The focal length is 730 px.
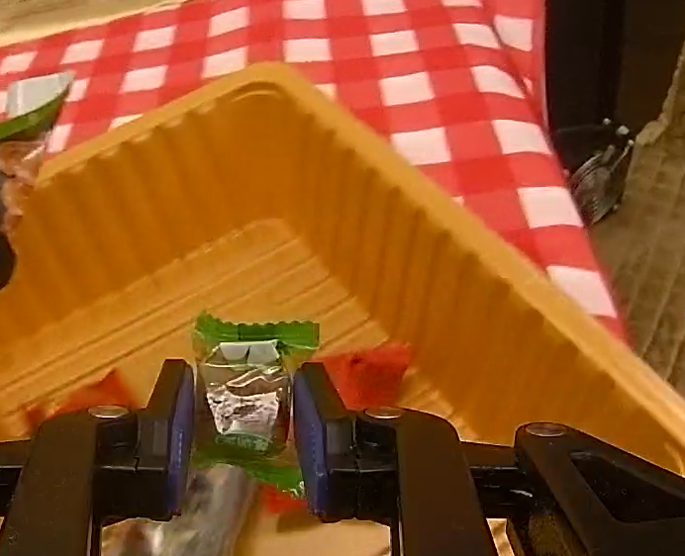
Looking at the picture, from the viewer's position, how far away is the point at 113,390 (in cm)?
28.3

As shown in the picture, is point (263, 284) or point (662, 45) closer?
point (263, 284)

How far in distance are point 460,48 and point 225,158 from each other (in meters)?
0.191

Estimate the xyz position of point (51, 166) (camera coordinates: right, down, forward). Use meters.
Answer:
(-0.126, -0.047, 0.302)

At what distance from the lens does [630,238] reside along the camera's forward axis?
2.501 ft

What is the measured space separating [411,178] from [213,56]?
0.847 feet

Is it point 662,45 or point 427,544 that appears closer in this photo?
point 427,544

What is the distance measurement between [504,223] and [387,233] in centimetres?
8.7

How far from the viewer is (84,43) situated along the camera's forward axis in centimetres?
51.5

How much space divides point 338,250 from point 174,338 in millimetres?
80

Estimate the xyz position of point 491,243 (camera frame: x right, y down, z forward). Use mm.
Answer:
(49, -11, 240)

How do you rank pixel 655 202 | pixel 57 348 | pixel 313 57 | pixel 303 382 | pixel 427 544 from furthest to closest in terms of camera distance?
pixel 655 202 > pixel 313 57 > pixel 57 348 > pixel 303 382 > pixel 427 544

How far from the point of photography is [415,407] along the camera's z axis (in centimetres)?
27.6

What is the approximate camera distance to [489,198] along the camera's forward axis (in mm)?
355

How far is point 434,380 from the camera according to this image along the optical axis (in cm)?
27.8

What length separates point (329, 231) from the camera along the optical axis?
1.049 ft

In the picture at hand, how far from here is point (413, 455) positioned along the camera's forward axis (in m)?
0.089

